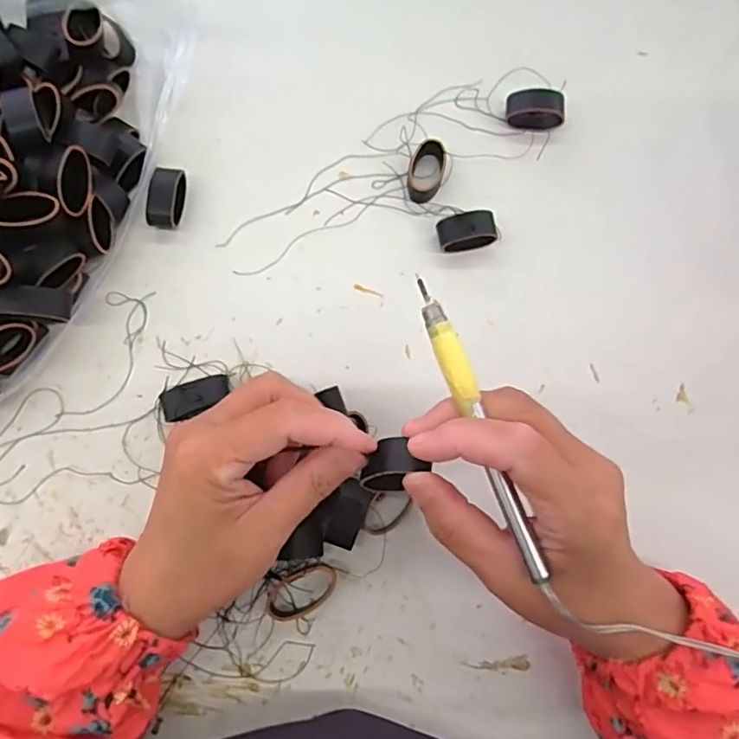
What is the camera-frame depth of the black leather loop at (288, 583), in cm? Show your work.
Edge pixels: (268, 611), (336, 572)
Physical span across the view ≈ 4.5 cm
Apparent span = √((336 − 268)² + (611 − 572)²) = 78 px
Focal length ≈ 570 px
Depth = focal length × physical span ÷ apparent span = 570 × 4.5 ÷ 78 = 32.9 cm
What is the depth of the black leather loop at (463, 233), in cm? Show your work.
Edge pixels: (438, 238), (496, 224)
Physical span across the view ≈ 3.9 cm
Apparent span = √((496 − 438)² + (238 − 224)²) = 60 px
Depth = focal length × physical span ÷ apparent span = 570 × 3.9 ÷ 60 = 37.0 cm
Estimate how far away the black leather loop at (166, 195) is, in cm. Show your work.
Edge pixels: (170, 168), (162, 229)
Physical span across the view ≈ 4.1 cm
Apparent span = √((170 − 162)² + (229 − 168)²) = 62 px
Depth = focal length × physical span ÷ apparent span = 570 × 4.1 ÷ 62 = 37.7 cm
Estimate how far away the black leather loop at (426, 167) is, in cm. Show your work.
Edge pixels: (434, 138), (418, 204)
Physical span across the view ≈ 4.6 cm
Apparent span = √((434 − 418)² + (204 − 138)²) = 68 px
Depth = focal length × physical span ÷ apparent span = 570 × 4.6 ÷ 68 = 38.6 cm
